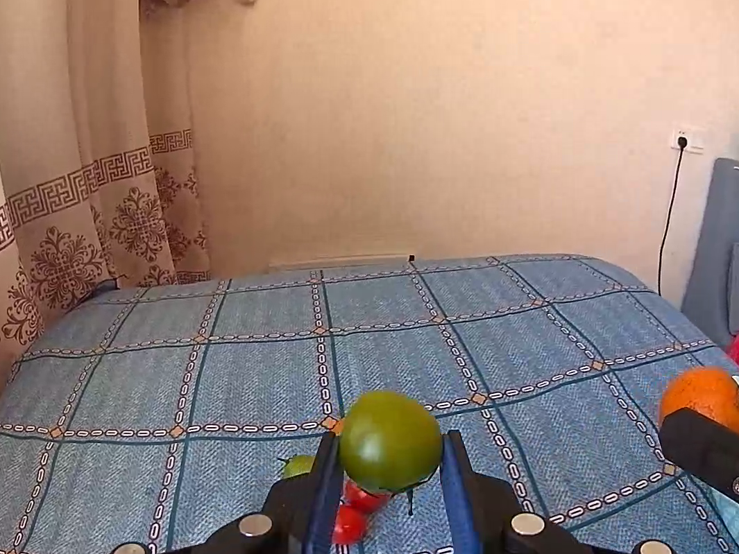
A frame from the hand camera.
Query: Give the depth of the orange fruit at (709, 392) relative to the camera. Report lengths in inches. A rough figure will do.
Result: 4 in
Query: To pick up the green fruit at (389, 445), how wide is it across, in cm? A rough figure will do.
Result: 3 cm
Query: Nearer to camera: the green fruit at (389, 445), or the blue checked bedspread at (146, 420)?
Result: the green fruit
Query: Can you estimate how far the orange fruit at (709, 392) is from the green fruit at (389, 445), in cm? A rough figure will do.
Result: 11 cm
